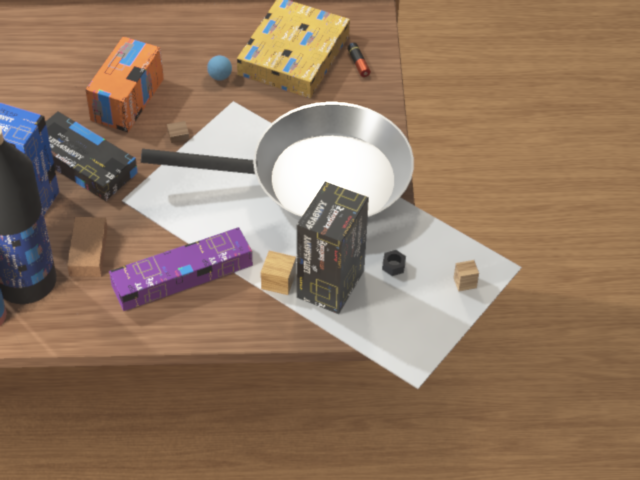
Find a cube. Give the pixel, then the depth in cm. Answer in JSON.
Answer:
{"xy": [278, 272], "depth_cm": 199.8}

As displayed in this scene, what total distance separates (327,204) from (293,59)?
0.436 meters

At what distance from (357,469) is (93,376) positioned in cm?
57.6

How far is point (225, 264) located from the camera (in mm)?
2023

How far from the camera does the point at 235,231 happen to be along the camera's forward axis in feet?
6.720

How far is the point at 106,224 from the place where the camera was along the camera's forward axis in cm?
208.8

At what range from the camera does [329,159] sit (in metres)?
2.182

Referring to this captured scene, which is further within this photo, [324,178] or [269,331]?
[324,178]

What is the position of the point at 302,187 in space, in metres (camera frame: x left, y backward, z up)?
(0.026, -2.145, 0.079)

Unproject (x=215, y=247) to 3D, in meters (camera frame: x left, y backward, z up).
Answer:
(0.149, -2.030, -0.011)

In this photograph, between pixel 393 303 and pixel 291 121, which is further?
pixel 291 121

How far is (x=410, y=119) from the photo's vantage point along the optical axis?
11.044 ft

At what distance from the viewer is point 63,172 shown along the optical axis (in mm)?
2156

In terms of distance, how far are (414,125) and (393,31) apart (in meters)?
0.990

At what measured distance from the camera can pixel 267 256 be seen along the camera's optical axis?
6.614 feet

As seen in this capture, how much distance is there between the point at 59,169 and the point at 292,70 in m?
0.400

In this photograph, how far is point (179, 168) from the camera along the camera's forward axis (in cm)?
217.1

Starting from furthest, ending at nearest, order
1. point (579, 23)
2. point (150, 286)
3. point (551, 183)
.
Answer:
point (579, 23)
point (551, 183)
point (150, 286)
